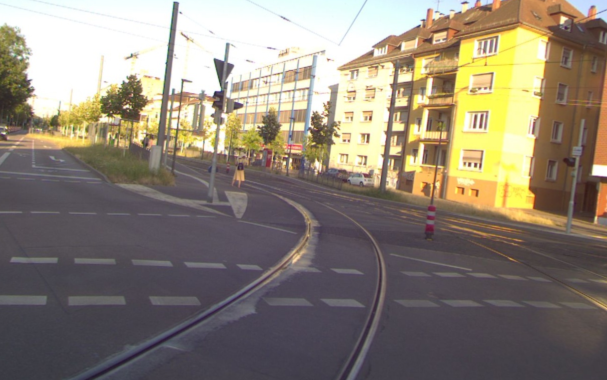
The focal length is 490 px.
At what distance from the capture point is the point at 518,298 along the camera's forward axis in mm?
7181

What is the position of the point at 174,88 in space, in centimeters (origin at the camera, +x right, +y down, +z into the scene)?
(-710, -532, 2650)

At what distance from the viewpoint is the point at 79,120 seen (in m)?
65.7

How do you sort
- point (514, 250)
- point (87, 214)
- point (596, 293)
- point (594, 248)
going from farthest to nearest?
point (594, 248)
point (514, 250)
point (87, 214)
point (596, 293)

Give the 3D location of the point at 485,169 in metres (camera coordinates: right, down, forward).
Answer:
(15.68, -1.78, 43.89)

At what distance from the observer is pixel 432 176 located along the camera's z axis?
4915 centimetres

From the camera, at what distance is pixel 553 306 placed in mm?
7002

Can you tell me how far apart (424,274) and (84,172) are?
1632 cm

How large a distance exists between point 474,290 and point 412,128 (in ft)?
165

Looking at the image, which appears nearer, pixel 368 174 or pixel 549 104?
pixel 549 104

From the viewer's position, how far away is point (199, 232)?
8992 mm

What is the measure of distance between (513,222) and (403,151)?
3461 centimetres

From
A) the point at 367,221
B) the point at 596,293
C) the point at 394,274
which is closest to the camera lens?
the point at 394,274

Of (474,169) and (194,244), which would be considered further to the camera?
(474,169)

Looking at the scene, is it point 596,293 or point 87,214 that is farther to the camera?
point 87,214

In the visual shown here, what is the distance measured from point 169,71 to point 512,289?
20.4 m

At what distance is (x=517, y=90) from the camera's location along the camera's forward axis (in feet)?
140

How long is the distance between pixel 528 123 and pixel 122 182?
37.3m

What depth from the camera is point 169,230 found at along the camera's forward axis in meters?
8.80

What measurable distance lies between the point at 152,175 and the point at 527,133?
3547 cm

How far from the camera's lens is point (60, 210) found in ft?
31.3

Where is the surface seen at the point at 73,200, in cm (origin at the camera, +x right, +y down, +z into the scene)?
(-539, 24, 1127)

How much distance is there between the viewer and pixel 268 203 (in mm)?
16315
